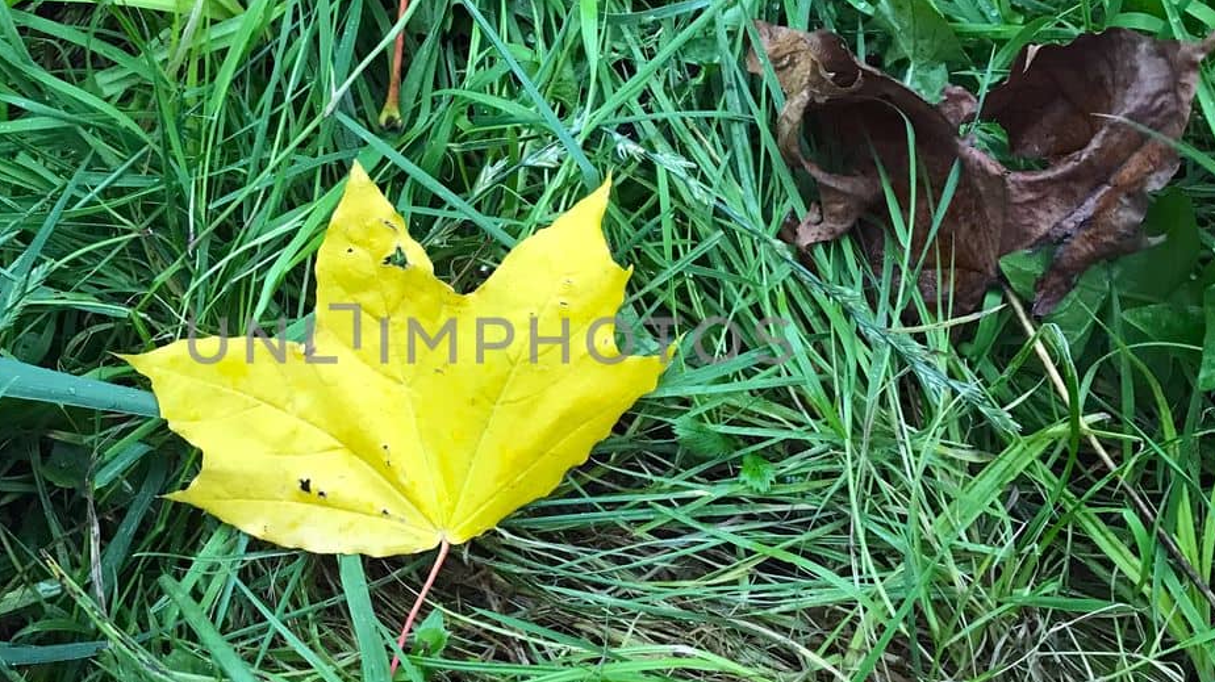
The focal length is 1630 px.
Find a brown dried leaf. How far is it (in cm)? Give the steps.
Pixel: (965, 185)
Edge pixels: (785, 151), (1176, 151)
Size in pixels = 1176 - 785 = 391 px
Actual size ~ 9.4 cm
Depth = focal length * actual size / size in pixels = 1630 * 9.4 / 391 = 39.2 cm
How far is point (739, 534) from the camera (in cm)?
38.7
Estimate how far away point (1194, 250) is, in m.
0.39
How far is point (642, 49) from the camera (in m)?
0.42
